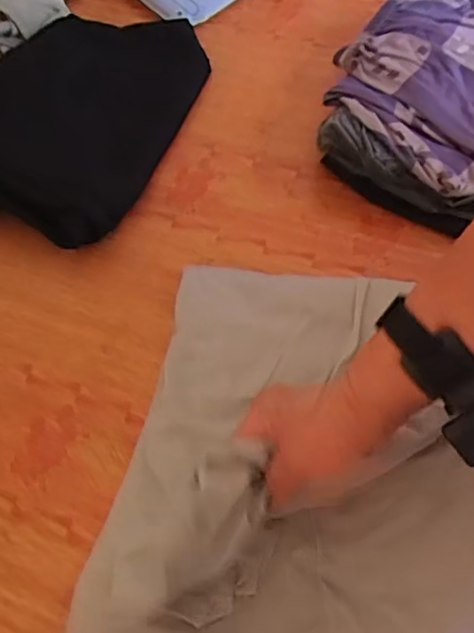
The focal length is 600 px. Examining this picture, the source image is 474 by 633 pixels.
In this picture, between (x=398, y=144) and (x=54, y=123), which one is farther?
(x=54, y=123)

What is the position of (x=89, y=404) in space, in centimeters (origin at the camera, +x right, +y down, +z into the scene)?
(-12.7, 7.5, 51.5)

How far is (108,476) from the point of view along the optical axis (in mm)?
482

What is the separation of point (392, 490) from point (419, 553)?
1.71 inches

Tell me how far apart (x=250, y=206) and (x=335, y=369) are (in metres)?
0.21

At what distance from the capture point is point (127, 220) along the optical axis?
616 mm

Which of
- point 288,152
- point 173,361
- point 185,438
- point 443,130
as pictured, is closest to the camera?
point 185,438

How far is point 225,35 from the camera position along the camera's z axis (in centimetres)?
75.4

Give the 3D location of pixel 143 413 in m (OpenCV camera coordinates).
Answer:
(-0.079, 0.083, 0.513)

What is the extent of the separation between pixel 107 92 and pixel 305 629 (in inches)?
24.09

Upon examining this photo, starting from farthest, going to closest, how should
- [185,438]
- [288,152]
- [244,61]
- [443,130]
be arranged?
[244,61] > [288,152] > [443,130] > [185,438]

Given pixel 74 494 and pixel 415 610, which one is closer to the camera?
pixel 415 610

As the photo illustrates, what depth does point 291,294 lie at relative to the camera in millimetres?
531

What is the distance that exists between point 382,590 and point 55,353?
328 mm

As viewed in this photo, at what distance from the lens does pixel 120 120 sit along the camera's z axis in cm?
72.6

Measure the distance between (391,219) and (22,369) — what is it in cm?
37.4

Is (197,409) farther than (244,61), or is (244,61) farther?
(244,61)

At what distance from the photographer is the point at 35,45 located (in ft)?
2.43

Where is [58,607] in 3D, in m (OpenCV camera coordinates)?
(-0.128, 0.209, 0.436)

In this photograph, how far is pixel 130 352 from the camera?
0.54 meters

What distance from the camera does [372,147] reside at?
55.0 cm

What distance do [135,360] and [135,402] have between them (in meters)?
0.04

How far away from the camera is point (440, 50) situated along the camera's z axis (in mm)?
604
